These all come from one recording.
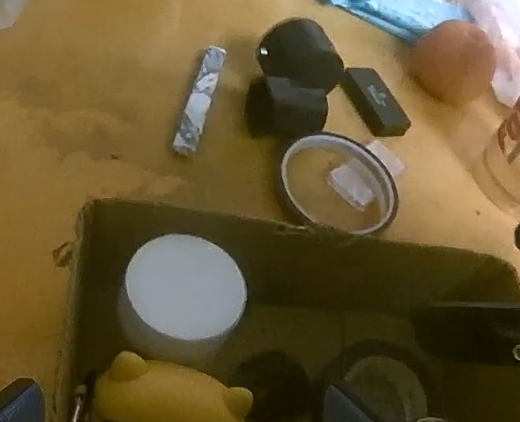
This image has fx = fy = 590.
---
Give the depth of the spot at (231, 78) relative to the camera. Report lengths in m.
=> 0.447 m
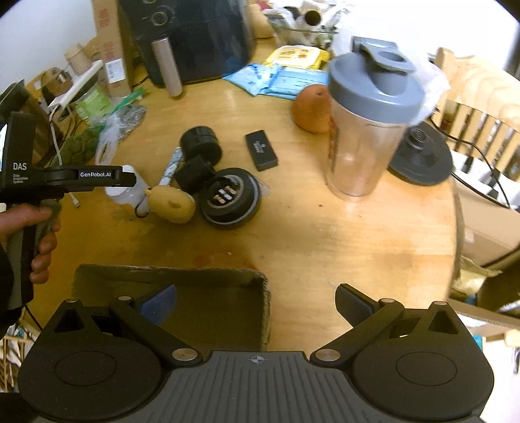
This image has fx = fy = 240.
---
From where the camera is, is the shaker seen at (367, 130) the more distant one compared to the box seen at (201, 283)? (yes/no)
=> No
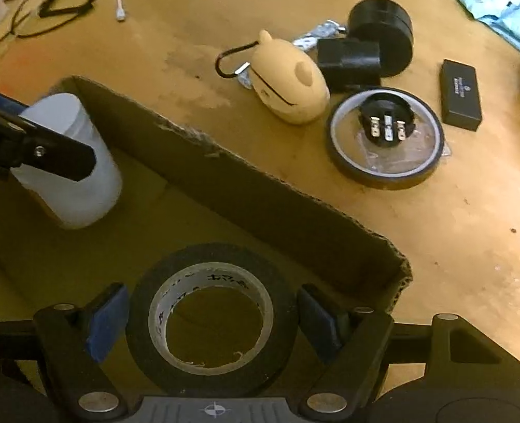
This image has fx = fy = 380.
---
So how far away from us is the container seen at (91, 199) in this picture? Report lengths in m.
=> 0.192 m
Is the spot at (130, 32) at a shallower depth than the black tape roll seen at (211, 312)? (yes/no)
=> No
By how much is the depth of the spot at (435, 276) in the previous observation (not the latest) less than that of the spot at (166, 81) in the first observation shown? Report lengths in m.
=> 0.179 m
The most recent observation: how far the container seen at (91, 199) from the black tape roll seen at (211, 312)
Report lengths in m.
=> 0.091 m
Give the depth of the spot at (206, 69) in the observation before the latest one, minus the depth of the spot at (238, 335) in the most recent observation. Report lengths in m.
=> 0.229 m
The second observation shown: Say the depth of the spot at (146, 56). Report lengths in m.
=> 0.401 m
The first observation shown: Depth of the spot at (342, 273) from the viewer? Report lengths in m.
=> 0.306 m
